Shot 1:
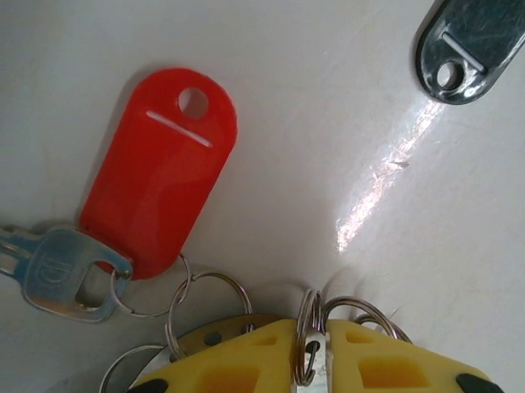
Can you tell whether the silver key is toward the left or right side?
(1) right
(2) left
2
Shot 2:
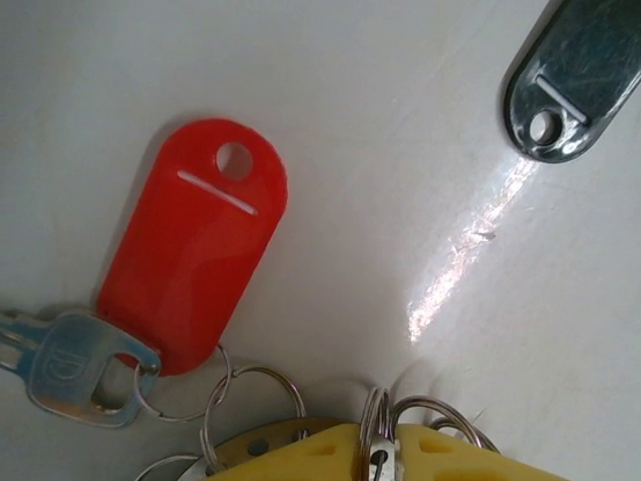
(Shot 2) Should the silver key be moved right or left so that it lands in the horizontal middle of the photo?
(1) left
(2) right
2
